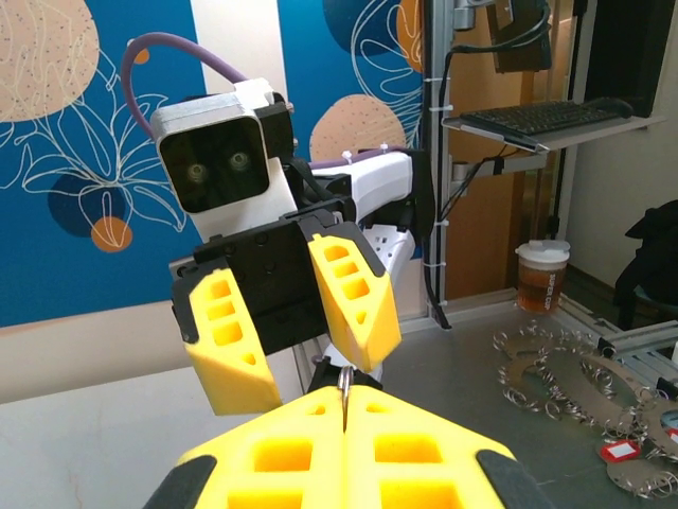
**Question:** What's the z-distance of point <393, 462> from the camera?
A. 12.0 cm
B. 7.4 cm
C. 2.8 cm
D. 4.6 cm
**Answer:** B

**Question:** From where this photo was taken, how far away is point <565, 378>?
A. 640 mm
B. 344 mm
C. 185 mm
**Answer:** A

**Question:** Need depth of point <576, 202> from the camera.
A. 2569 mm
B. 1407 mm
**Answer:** A

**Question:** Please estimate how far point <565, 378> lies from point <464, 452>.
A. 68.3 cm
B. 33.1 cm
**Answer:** A

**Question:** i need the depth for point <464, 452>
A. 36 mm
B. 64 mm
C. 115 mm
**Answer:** B

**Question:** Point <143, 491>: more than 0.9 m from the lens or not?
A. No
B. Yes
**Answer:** A

